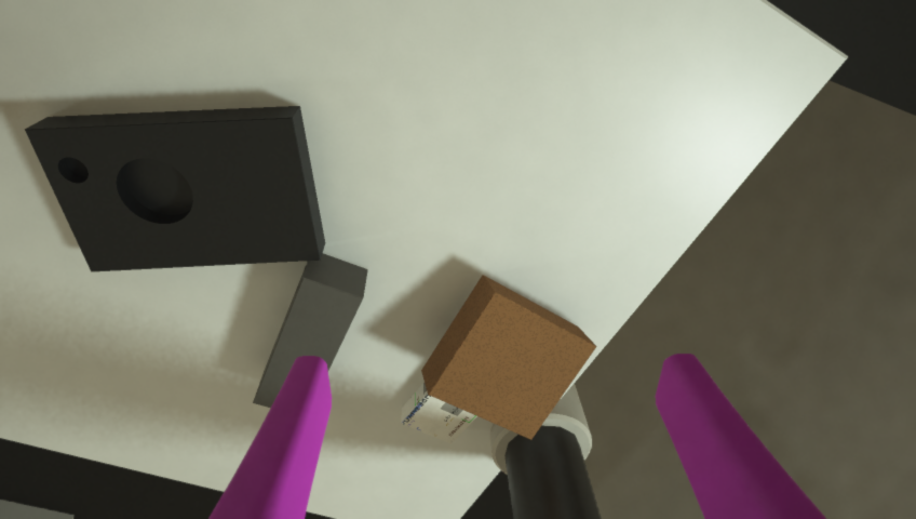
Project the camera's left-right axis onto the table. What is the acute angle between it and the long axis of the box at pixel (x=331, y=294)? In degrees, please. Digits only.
64

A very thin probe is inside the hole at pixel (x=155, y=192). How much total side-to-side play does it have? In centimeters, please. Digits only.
4

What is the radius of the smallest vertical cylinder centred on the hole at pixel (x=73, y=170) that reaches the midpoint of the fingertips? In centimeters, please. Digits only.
23

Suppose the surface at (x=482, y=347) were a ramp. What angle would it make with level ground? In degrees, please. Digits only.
16

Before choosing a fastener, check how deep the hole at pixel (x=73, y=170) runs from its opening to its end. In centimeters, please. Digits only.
1

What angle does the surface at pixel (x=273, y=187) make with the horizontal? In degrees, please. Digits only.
0

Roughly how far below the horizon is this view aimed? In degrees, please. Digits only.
58

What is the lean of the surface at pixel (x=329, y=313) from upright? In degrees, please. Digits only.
90

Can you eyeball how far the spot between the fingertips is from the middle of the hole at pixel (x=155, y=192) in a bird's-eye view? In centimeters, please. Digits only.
19

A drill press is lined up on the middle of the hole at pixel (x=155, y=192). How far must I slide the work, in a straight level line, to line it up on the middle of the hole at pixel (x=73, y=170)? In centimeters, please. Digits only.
5

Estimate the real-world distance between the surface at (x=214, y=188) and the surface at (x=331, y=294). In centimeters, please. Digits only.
10

